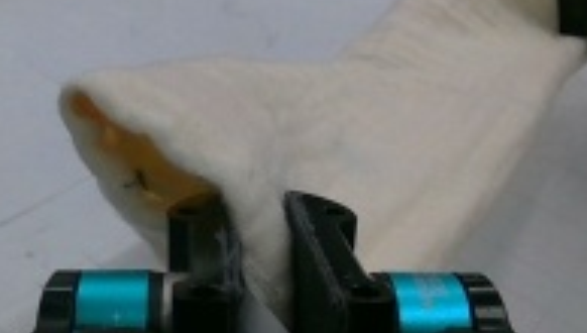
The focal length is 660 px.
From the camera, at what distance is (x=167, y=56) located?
33.4cm

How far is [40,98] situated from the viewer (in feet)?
0.921

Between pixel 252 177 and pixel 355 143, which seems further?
pixel 355 143

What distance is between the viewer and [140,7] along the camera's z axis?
37.6 cm

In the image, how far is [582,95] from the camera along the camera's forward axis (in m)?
0.382

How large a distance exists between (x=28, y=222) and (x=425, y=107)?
137 mm

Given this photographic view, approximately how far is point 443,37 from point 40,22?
0.208 m

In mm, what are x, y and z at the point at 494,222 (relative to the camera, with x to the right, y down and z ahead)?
(77, 22, 270)

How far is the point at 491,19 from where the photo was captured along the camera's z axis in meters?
0.278

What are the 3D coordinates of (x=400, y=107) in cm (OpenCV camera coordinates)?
(3.2, -1.8, 21.4)

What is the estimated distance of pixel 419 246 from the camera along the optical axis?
16.7 centimetres

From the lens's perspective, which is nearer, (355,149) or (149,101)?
(149,101)

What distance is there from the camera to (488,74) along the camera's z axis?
0.246 meters

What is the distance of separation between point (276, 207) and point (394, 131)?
0.332 feet

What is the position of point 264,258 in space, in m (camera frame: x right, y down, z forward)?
(-0.005, 0.014, 0.099)

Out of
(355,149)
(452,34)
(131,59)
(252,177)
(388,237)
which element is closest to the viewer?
(252,177)

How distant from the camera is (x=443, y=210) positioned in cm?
18.1

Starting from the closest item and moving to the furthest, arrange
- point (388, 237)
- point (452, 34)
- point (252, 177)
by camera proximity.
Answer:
point (252, 177) → point (388, 237) → point (452, 34)

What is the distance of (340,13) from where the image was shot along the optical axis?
16.55 inches

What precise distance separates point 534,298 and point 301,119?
0.364 feet

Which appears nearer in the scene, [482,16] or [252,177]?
[252,177]

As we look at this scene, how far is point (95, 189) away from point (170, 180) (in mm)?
136

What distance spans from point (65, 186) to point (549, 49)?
19.6 centimetres
